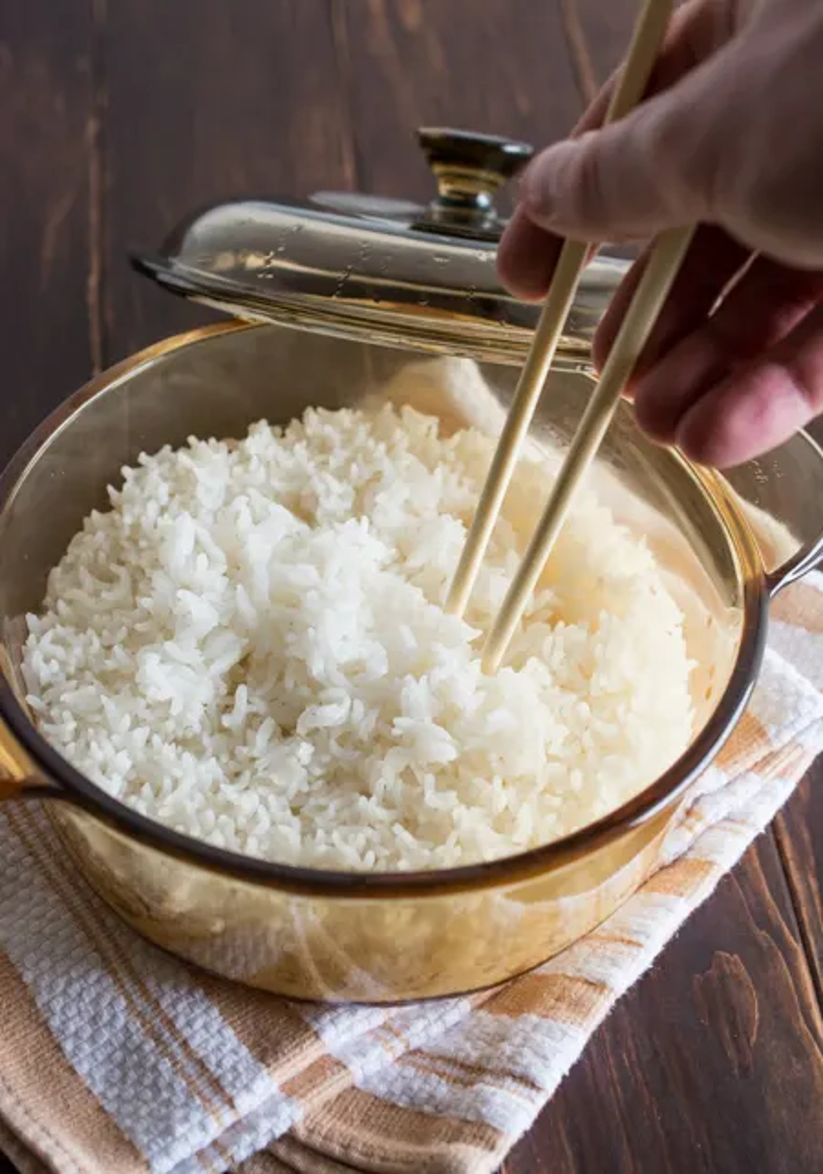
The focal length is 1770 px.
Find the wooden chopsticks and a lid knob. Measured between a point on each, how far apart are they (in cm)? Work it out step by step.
Wooden chopsticks: at (589, 434), depth ≈ 53.6 cm
Lid knob: at (469, 178), depth ≈ 64.4 cm
Offset across the image ≈ 10.7 cm
Depth offset = 64.4 − 53.6 = 10.8 cm
Straight-line distance = √(offset across the image² + depth offset²) = √(10.7² + 10.8²) = 15.2 cm
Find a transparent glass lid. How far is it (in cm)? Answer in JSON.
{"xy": [381, 260], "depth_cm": 60.9}
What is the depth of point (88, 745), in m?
0.573
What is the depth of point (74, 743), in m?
0.575
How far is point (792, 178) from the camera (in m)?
0.411
